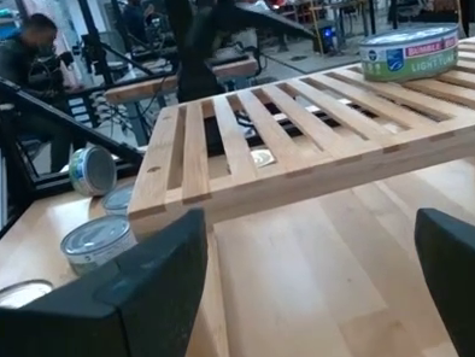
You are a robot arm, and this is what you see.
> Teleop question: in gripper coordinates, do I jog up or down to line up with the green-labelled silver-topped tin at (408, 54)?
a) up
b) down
a) up
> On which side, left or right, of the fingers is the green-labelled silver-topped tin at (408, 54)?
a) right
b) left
a) right
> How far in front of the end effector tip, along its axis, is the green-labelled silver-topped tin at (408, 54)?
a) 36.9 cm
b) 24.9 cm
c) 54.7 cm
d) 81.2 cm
b) 24.9 cm
